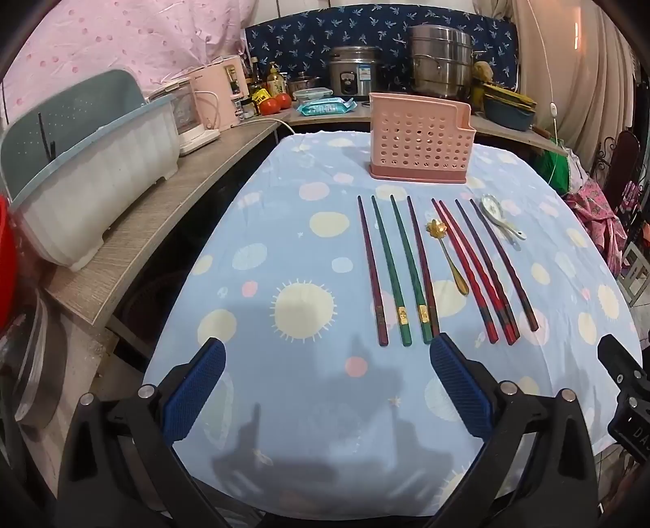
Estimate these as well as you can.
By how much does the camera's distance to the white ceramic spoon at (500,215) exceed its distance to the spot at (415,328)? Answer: Roughly 100 millimeters
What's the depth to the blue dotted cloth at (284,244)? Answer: Roughly 313 millimeters
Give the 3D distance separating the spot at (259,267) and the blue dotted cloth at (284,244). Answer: Roughly 47 millimeters
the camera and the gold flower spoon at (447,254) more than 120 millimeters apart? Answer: Yes
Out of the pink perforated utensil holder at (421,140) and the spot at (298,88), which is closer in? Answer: The pink perforated utensil holder at (421,140)
